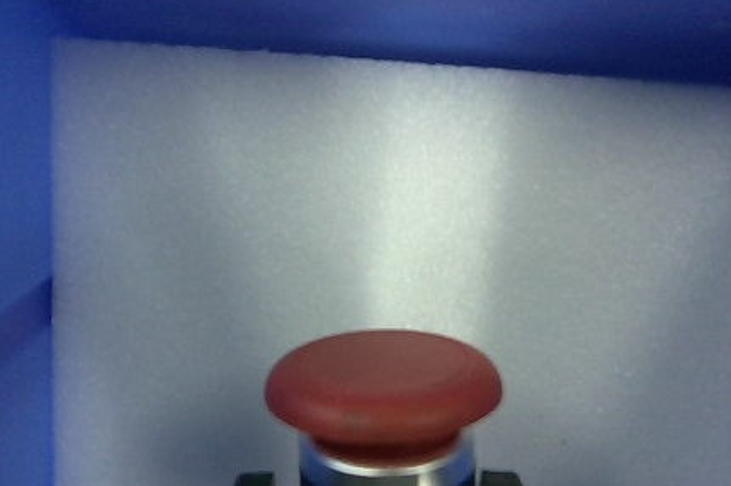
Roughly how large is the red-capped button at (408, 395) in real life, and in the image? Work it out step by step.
Physical size ≈ 4.2 cm
Opposite edges: (266, 395), (500, 395)
Apparent size = 500 − 266 = 234 px
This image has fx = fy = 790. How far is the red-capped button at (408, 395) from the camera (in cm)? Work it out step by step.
Depth = focal length × physical size ÷ apparent size = 790 × 4.2 ÷ 234 = 14.2 cm
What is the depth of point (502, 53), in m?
0.163
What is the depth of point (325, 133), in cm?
17.2
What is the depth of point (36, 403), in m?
0.178
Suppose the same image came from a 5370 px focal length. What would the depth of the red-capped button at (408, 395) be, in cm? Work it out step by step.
Depth = focal length × physical size ÷ apparent size = 5370 × 4.2 ÷ 234 = 96.4 cm
